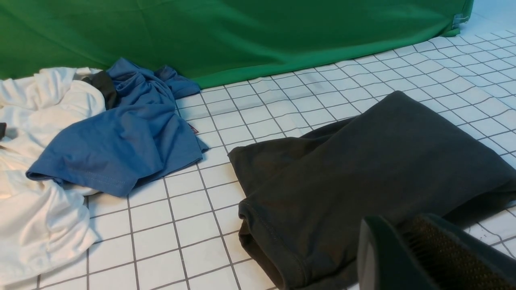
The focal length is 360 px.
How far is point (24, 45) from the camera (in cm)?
57.1
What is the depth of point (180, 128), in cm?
54.6
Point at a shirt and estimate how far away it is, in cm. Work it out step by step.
Location: (362, 161)
Endpoints: (238, 236), (489, 148)
Size in pixels = √((489 − 238)² + (236 − 148)²) = 266 px
Physical size ≈ 32.3 cm
Depth = focal length × physical size / size in pixels = 360 × 32.3 / 266 = 43.7 cm
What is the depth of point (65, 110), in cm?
52.8
